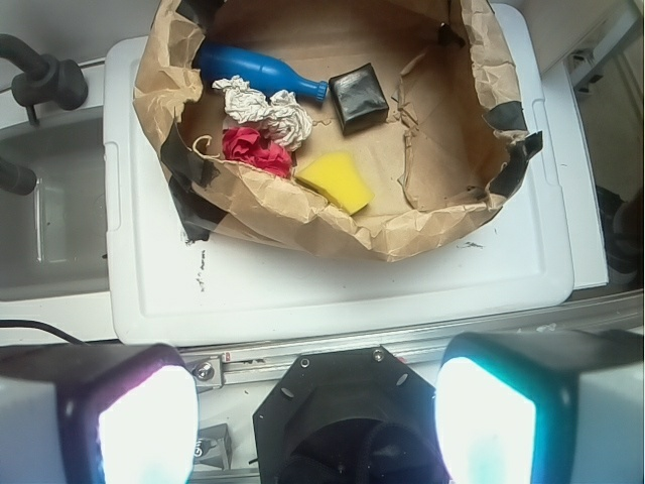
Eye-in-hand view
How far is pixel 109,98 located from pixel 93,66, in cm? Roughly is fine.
5 cm

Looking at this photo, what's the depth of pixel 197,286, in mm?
307 mm

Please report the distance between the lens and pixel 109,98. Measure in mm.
318 mm

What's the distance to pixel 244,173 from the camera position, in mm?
199 mm

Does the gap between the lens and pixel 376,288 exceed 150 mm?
yes

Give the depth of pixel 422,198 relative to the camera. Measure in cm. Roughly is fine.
30 cm

